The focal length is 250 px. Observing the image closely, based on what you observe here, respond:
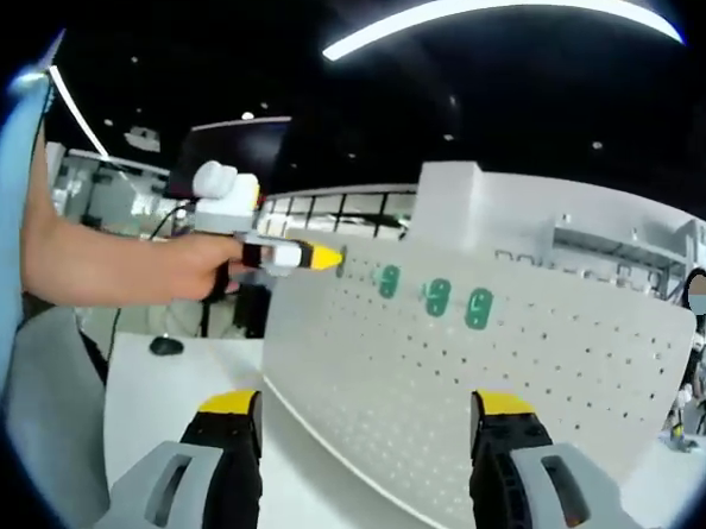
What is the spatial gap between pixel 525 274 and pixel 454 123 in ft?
8.289

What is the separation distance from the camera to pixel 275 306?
546 mm

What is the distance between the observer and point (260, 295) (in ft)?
8.717

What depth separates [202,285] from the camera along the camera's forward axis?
0.237 metres

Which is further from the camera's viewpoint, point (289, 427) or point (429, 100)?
point (429, 100)

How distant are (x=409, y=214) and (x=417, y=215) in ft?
2.986

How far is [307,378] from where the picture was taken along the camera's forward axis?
425 millimetres

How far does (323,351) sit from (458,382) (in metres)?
0.234

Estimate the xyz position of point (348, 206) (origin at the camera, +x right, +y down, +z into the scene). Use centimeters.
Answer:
(-8.5, -111.8, 474.8)

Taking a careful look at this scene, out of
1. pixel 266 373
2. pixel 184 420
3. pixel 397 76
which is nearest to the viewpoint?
pixel 184 420

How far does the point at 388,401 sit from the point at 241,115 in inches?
144.23

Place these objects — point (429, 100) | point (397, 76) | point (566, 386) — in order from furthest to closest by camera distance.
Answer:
point (429, 100)
point (397, 76)
point (566, 386)

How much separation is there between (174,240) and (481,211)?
2962 millimetres

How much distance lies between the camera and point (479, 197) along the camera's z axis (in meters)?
2.589

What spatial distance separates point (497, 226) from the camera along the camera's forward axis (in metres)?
2.442

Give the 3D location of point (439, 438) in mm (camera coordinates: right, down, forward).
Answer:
(101, 206, 235)

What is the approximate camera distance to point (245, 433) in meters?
0.069

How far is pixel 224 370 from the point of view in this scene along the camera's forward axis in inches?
20.57

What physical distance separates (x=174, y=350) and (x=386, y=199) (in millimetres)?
4052

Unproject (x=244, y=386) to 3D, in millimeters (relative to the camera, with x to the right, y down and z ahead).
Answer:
(-250, 273, 484)

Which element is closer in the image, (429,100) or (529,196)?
(429,100)

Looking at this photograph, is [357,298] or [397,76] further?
[397,76]

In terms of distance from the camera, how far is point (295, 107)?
2.614 meters
